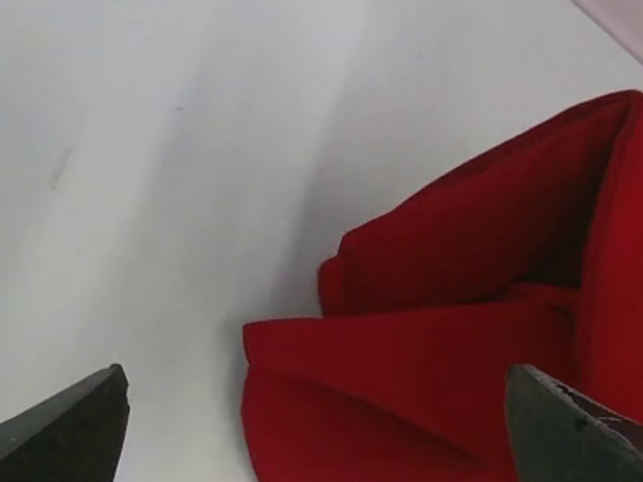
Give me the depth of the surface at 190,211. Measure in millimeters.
368mm
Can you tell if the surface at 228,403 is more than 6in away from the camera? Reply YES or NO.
YES
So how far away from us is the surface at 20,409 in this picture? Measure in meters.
0.294m
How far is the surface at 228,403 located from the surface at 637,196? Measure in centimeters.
22.9cm
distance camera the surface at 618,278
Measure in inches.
7.9in
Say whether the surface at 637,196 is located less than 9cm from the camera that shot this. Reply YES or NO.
NO
